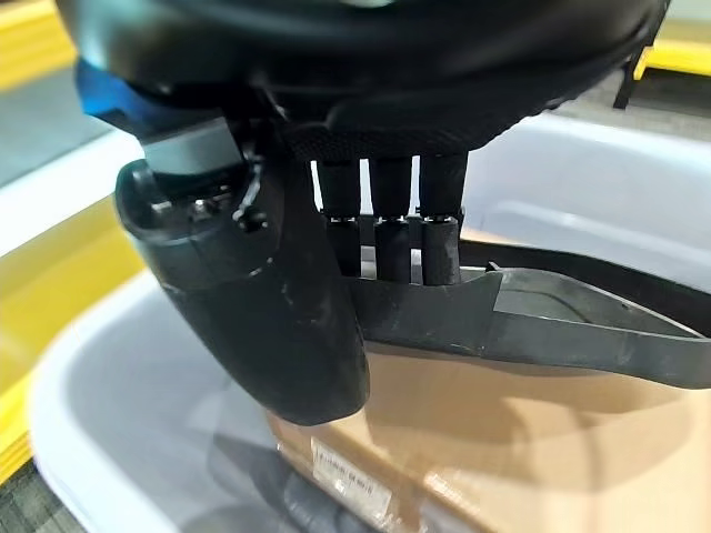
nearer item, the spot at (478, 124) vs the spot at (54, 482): the spot at (478, 124)
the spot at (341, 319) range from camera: 7.0 centimeters
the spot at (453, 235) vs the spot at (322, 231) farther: the spot at (453, 235)
